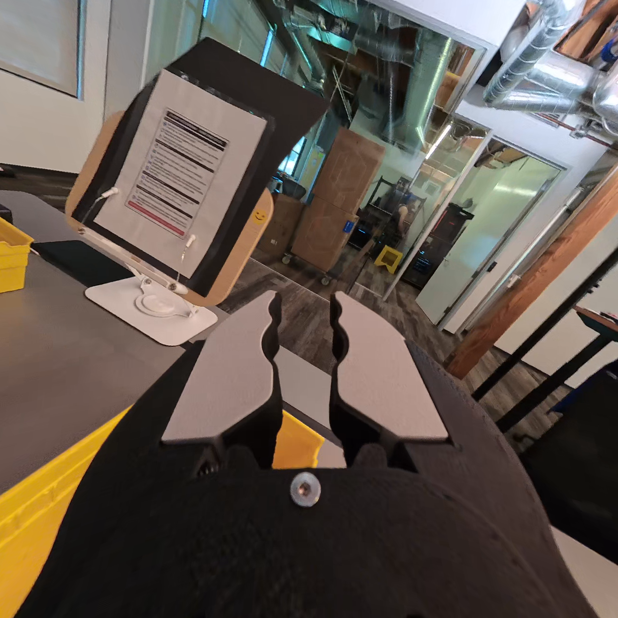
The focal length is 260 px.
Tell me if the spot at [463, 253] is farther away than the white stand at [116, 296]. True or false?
true
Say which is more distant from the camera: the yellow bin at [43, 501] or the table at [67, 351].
the table
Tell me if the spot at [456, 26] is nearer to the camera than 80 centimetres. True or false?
false
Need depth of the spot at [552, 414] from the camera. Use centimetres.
310.3 centimetres
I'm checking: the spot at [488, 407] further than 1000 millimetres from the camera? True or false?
true
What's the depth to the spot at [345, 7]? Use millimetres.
2770 millimetres
